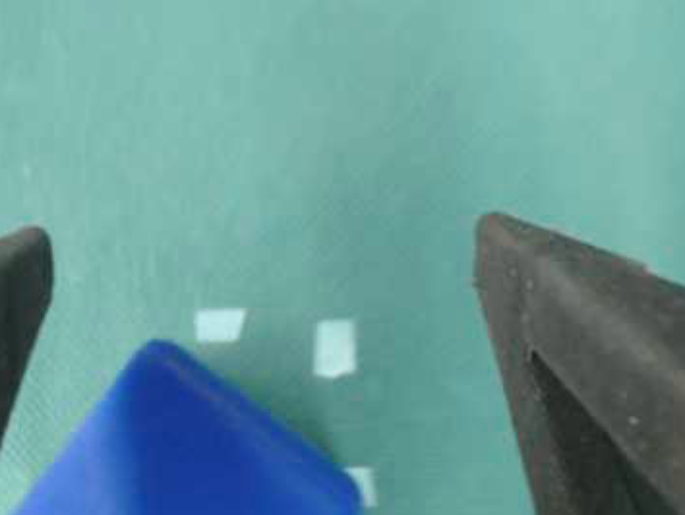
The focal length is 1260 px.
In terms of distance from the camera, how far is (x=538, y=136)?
24.2cm

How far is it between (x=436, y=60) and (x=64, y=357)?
9.0 centimetres

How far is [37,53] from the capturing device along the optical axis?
23.9 centimetres

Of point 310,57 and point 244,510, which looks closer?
point 244,510

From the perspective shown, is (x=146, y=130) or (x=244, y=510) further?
(x=146, y=130)

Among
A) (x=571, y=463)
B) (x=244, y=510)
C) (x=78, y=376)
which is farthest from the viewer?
(x=78, y=376)

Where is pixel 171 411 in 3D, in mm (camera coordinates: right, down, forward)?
(-25, 22, 182)

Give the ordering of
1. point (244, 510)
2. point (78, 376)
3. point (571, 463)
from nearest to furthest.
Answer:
point (571, 463) < point (244, 510) < point (78, 376)

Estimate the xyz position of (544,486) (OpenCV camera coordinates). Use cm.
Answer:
(2.1, 2.4, 13.3)

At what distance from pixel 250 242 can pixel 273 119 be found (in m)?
0.024

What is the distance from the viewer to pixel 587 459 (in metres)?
0.129

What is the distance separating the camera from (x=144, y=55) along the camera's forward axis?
9.45 inches

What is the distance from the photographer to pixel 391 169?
0.786ft

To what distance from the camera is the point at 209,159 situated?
23.8cm

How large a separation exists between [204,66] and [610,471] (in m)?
0.137

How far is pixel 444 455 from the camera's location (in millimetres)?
234

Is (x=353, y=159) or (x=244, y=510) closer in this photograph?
(x=244, y=510)

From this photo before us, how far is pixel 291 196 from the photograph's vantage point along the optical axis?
0.238m

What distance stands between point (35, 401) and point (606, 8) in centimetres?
13.2

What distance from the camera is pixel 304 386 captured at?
0.234 metres

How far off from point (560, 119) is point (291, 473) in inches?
3.79

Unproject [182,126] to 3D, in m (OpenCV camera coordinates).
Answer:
(-0.031, -0.025, 0.239)
